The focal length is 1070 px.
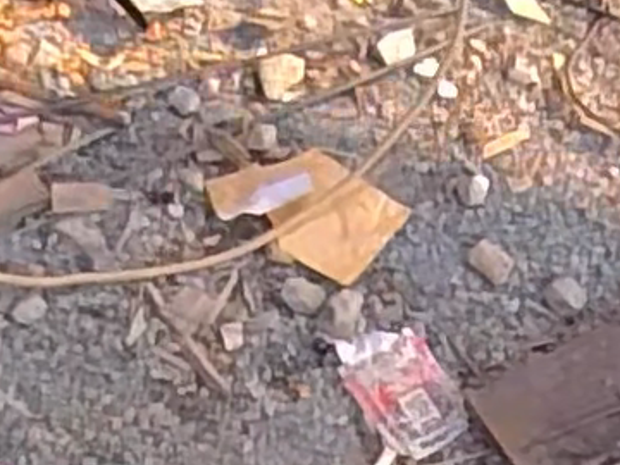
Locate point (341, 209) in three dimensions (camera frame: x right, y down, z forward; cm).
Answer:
(2.8, -2.1, 93.7)

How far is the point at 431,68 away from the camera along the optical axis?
1.039m

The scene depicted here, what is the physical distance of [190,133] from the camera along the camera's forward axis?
975mm

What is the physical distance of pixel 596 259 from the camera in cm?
95.0

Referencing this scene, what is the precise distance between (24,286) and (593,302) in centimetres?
47.6

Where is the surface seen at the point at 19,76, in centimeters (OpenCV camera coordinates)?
(-26.8, -14.4, 98.5)

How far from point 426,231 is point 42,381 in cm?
35.3

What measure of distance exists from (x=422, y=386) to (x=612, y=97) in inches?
15.11

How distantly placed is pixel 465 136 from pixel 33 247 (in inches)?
16.14

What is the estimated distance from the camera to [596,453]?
833mm

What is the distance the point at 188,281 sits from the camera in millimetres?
896

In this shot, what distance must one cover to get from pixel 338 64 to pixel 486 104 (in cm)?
14.9

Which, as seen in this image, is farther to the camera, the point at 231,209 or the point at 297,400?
the point at 231,209

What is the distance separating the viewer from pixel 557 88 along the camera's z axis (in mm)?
1054

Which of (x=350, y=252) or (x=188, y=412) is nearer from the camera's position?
(x=188, y=412)

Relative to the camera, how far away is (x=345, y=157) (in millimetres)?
971

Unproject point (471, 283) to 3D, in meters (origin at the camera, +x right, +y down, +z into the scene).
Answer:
(0.138, 0.043, 0.922)

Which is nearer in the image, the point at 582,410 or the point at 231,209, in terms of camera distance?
the point at 582,410

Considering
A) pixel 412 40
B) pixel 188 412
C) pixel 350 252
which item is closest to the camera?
pixel 188 412

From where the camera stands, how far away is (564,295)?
3.020 ft

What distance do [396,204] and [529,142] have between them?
0.158 metres

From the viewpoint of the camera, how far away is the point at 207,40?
1044mm

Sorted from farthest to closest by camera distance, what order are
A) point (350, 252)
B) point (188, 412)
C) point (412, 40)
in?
point (412, 40), point (350, 252), point (188, 412)
